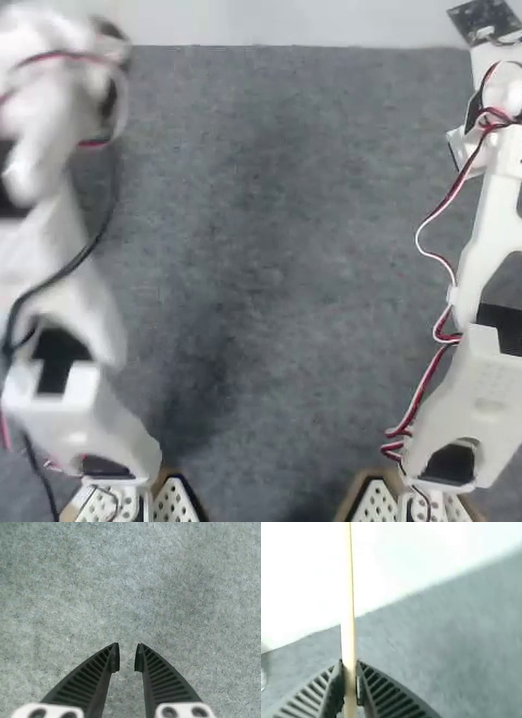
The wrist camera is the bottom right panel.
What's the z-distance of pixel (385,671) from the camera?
~40.2 cm
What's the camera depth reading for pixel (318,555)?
~38.3 cm
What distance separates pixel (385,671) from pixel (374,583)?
~13.8 cm
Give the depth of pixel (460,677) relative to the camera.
~39.2 cm
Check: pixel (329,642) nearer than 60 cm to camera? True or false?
True
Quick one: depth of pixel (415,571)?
~45.9 cm
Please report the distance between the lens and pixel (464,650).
~41.1 cm
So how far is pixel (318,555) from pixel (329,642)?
~13.1 cm
